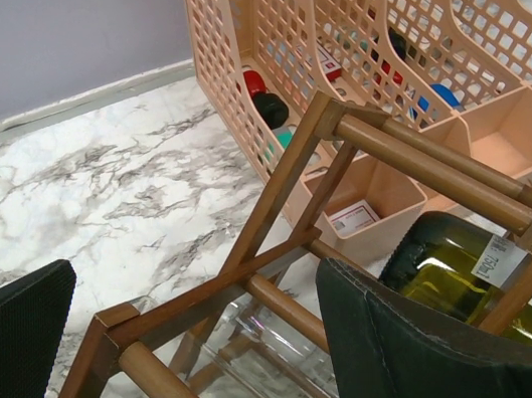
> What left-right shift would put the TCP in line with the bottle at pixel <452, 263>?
13.2 cm right
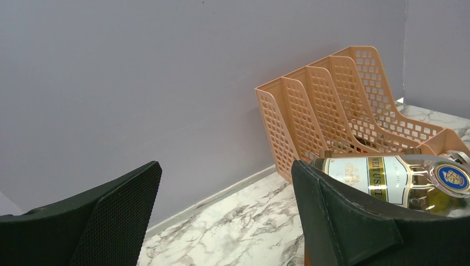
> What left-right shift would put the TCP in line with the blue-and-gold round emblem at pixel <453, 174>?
21.6 cm right
